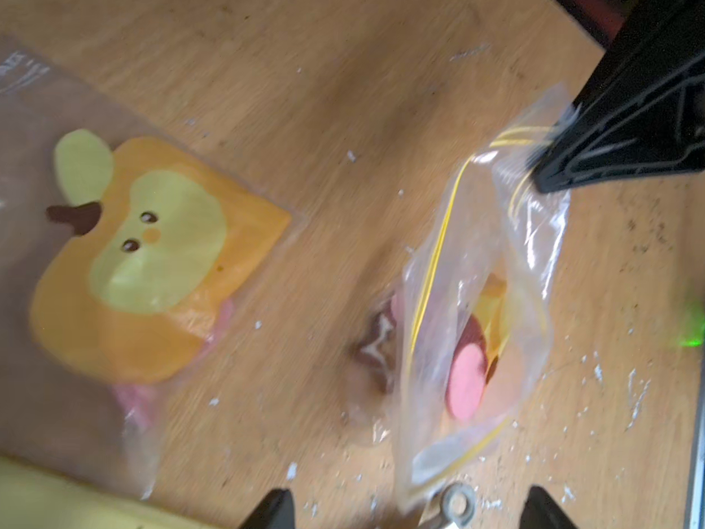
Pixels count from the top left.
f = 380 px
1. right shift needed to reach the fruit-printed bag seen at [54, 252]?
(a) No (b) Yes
a
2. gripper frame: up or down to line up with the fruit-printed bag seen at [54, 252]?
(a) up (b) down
a
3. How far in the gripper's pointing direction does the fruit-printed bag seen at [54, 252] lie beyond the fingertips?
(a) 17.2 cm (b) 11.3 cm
b
